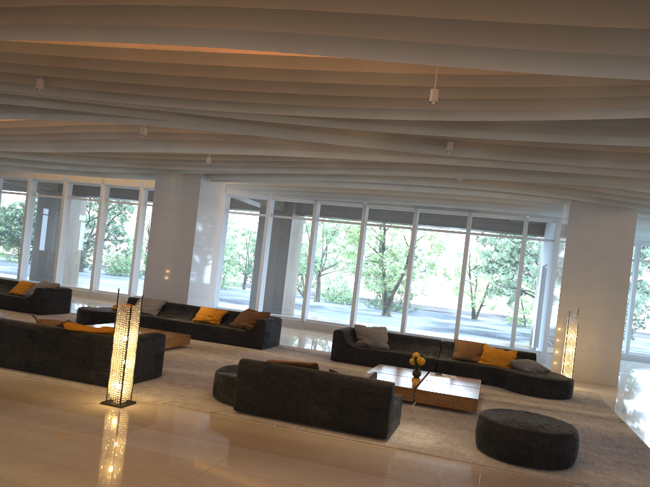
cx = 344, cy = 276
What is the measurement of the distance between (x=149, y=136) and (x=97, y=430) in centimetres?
683

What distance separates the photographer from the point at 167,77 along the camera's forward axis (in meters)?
6.95

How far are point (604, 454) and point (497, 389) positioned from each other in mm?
3284

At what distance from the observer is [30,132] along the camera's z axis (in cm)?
1162

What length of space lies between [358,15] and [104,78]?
3.92 m

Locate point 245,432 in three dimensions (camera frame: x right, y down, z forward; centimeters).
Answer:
(-94, 149, 535)

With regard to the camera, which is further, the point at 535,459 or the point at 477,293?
the point at 477,293

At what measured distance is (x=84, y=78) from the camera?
7.07 meters

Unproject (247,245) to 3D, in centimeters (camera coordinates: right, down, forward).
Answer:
(-276, -88, 1608)

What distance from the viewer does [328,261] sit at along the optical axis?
1543 centimetres

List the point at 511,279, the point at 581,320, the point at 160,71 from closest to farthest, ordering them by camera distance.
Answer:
the point at 160,71, the point at 581,320, the point at 511,279

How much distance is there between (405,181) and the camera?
11093mm

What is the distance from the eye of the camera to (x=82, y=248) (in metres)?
17.5

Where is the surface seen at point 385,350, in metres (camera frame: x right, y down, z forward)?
(0.73, 1.33, 9.99)

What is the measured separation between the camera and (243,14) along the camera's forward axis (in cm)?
480

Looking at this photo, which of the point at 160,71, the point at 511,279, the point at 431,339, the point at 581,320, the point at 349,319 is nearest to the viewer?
the point at 160,71

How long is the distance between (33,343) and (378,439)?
13.9 ft

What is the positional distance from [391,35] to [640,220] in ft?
34.9

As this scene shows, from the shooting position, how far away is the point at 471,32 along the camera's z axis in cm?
461

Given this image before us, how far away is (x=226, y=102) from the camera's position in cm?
719

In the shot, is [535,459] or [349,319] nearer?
[535,459]

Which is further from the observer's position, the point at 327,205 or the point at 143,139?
the point at 327,205

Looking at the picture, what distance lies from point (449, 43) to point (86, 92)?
5081mm
